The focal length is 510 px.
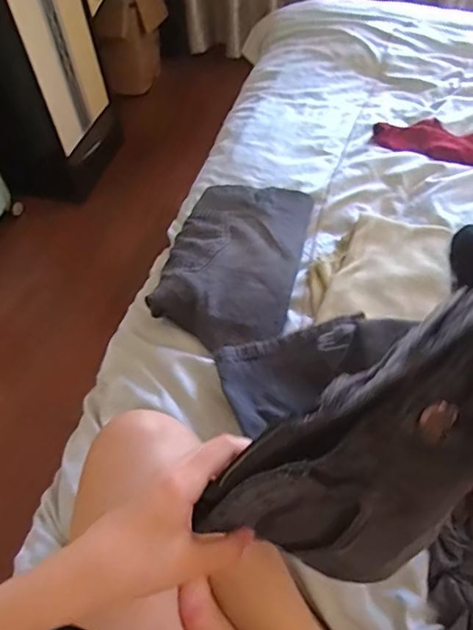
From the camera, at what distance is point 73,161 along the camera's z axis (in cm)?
152.3

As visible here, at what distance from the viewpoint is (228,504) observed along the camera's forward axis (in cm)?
31.0

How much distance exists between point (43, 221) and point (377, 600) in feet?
4.580

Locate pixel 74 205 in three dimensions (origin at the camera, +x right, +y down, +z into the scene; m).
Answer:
(-0.518, -0.349, 1.621)

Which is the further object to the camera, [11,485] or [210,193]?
[11,485]

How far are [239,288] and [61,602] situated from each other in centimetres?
45.4

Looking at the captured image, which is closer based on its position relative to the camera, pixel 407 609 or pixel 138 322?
pixel 407 609

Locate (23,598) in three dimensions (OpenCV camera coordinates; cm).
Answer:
(-11.9, 15.9, 28.5)

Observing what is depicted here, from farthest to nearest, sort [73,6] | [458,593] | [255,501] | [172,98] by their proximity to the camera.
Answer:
[172,98] → [73,6] → [458,593] → [255,501]

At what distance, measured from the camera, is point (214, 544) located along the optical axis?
12.15 inches

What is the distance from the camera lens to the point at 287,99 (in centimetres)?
100.5

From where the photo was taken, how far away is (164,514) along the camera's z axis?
300mm

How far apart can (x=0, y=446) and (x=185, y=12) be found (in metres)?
1.679

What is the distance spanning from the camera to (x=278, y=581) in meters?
0.500

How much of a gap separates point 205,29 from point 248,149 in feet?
4.694

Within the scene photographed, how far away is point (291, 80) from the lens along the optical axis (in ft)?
3.444

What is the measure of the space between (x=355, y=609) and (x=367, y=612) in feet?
0.040

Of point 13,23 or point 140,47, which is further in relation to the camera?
point 140,47

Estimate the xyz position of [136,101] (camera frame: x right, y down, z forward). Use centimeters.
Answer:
(-38.9, -82.7, 196.6)

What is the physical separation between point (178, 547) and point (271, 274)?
445 millimetres

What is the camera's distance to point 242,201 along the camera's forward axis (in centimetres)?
77.4

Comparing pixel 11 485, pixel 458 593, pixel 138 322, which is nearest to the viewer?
pixel 458 593

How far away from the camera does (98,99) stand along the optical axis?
5.112 ft
